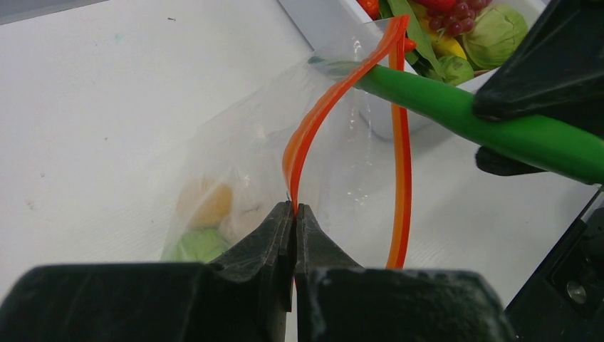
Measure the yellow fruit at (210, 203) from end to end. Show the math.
True size ≈ 6.4 cm
Opposite edges: (177, 203), (231, 203)
Size in pixels = 231 − 177 = 54 px
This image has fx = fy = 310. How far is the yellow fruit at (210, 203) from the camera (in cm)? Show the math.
Depth = focal length × true size / size in pixels = 310 × 6.4 / 54 = 36.7 cm
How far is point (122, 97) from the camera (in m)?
0.407
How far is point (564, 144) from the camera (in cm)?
9.7
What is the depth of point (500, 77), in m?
0.109
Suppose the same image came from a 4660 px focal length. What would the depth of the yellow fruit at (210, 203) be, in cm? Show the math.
Depth = focal length × true size / size in pixels = 4660 × 6.4 / 54 = 552.3 cm
